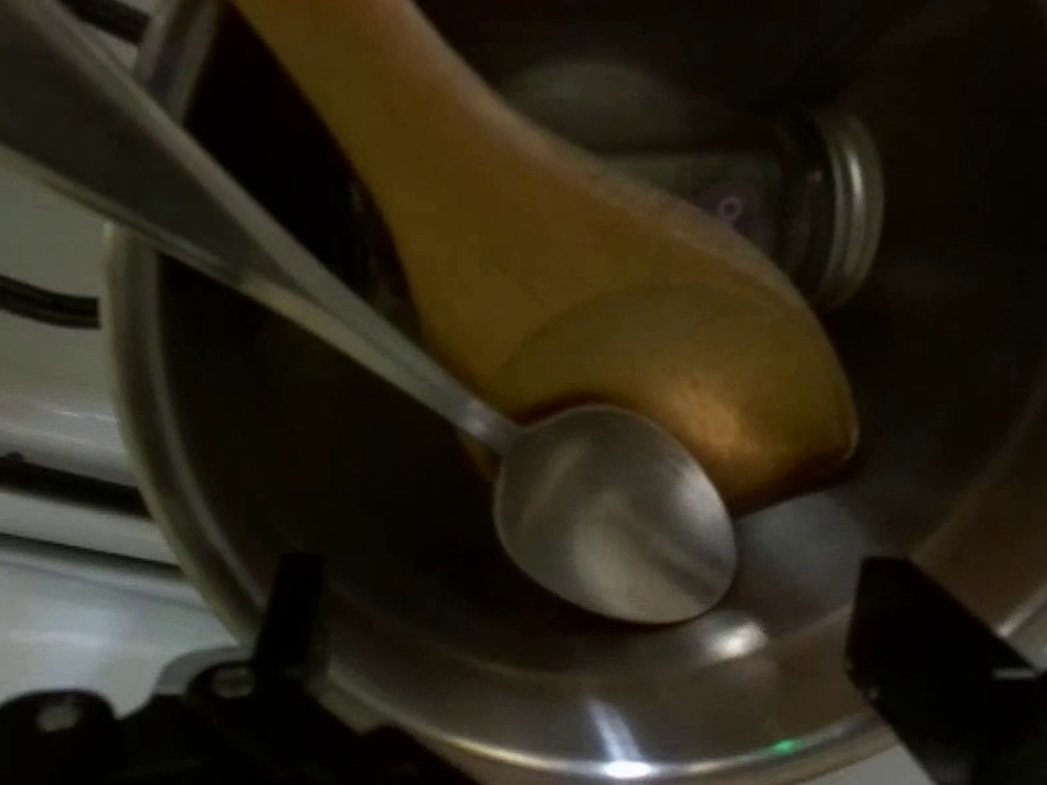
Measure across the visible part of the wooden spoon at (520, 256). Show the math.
Actual size: about 4.1 cm
Endpoints: (444, 364), (591, 156)
Size in pixels = sqrt((591 - 444)^2 + (364 - 156)^2) = 255 px
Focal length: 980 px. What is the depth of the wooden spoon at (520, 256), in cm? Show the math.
Depth = focal length * actual size / size in pixels = 980 * 4.1 / 255 = 15.8 cm
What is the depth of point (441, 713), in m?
0.17
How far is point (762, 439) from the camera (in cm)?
19.1
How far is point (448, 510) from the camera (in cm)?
19.4
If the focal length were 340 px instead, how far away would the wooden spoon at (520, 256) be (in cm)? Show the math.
Depth = focal length * actual size / size in pixels = 340 * 4.1 / 255 = 5.5 cm
